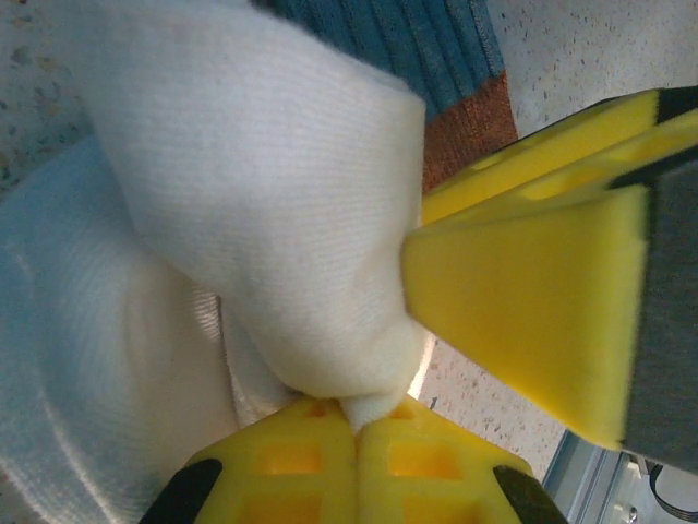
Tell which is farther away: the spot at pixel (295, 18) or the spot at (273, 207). The spot at pixel (295, 18).
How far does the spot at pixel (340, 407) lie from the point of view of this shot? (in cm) Around 8.0 centimetres.
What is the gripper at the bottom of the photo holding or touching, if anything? It is pinching a piece of white knitted fabric that looks like a sock.
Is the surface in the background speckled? Yes, it has small specks.
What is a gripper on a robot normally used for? It is used to grasp, hold and move objects.
